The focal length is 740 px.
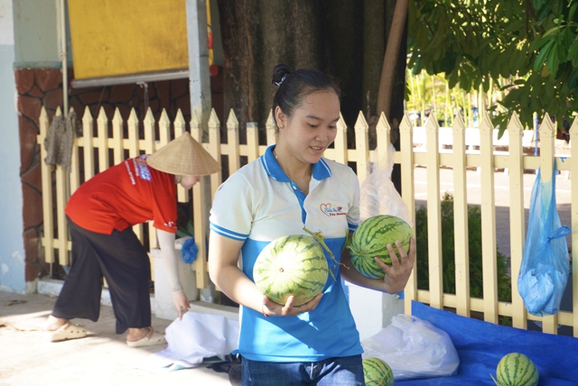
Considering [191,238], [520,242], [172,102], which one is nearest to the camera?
[520,242]

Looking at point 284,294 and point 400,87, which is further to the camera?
point 400,87

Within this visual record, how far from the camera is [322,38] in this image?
6348mm

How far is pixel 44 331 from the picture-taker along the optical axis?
242 inches

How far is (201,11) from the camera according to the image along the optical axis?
615 cm

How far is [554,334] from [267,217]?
2.97m

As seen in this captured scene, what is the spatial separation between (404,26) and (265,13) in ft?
3.97

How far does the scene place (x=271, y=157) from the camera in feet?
8.52

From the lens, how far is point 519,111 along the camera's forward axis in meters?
6.69

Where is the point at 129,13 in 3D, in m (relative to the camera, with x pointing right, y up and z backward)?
(-1.46, 1.64, -6.75)

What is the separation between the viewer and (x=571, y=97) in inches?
256

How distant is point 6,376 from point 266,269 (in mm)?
3545

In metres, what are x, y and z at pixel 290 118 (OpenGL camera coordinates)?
(0.00, 0.26, -2.57)

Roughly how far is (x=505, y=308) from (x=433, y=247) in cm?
63

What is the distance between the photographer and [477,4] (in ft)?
27.0

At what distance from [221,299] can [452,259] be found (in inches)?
80.1

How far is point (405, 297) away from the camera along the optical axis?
5336mm

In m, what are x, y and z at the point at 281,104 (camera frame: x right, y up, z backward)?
(-0.03, 0.32, -2.63)

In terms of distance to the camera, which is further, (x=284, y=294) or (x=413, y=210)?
(x=413, y=210)

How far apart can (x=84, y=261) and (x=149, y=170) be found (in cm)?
102

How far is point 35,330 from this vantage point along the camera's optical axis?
6.20 meters

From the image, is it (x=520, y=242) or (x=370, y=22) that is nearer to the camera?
(x=520, y=242)

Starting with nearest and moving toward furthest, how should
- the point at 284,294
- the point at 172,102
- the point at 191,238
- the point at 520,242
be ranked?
the point at 284,294 → the point at 520,242 → the point at 191,238 → the point at 172,102
